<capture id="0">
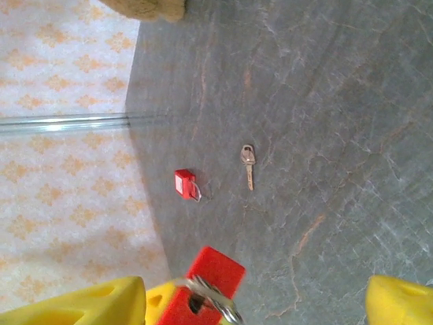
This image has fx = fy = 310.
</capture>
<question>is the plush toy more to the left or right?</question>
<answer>Left</answer>
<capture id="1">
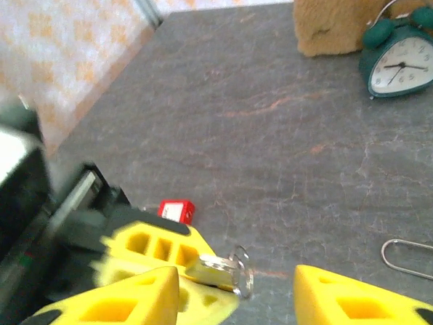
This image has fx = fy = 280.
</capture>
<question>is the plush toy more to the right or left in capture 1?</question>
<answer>Right</answer>
